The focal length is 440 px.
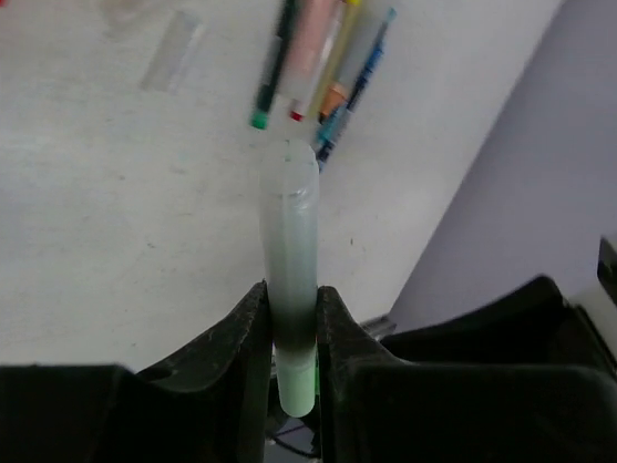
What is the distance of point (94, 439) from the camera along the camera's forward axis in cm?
3.1

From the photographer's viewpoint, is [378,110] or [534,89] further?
[534,89]

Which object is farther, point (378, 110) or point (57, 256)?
point (378, 110)

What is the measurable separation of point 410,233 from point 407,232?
0.018 meters

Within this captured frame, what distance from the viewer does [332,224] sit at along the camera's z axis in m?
0.455

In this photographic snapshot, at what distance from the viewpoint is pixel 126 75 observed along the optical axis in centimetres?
21.8

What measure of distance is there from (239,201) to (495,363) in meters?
0.217

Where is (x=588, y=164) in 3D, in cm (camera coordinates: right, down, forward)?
(42.1, -10.1, 64.7)

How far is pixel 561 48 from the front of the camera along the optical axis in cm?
66.5

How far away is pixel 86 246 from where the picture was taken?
0.250 metres

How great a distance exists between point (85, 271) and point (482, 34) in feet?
1.528

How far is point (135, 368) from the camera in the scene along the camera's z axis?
337mm

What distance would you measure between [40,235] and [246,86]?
146mm

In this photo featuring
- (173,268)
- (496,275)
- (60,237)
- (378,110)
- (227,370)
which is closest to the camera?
(227,370)

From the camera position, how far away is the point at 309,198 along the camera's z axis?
9.8 cm

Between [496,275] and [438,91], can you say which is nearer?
[438,91]

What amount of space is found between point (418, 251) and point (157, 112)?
21.90 inches

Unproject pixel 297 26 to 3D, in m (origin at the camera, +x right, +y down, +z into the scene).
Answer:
(-0.007, -0.128, 0.274)

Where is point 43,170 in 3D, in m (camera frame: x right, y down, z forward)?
(-0.128, -0.030, 0.211)

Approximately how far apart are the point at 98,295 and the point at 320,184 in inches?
8.20

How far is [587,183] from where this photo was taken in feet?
2.127

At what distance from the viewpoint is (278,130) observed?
32.0 centimetres

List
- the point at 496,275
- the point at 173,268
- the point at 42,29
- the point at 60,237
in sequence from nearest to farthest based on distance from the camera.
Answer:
the point at 42,29, the point at 60,237, the point at 173,268, the point at 496,275
